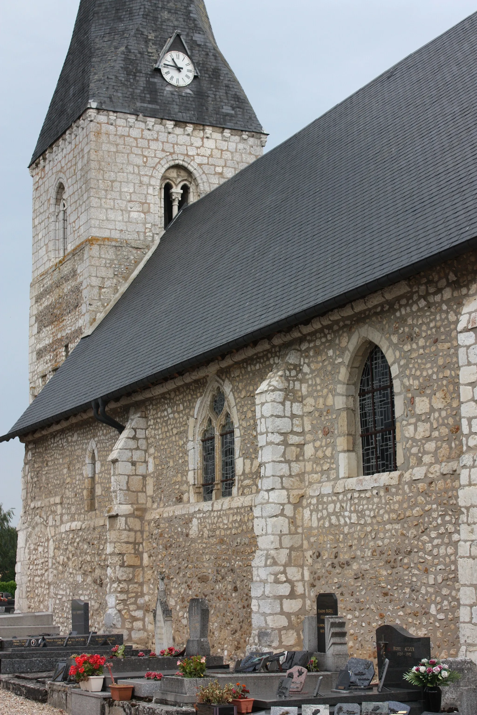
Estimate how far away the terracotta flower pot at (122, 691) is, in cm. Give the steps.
Endpoints: (109, 688), (133, 688)
Actual span ≈ 23.5 cm
Apparent span = 133 - 109 = 24 px
Focal length ≈ 1010 px
Depth = focal length × actual span / apparent span = 1010 × 23.5 / 24 = 989.0 cm
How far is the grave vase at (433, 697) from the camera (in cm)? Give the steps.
Endpoints: (432, 686), (432, 712)
Actual span ≈ 22.0 cm
Apparent span = 712 - 686 = 26 px
Depth = focal length × actual span / apparent span = 1010 × 22.0 / 26 = 854.6 cm
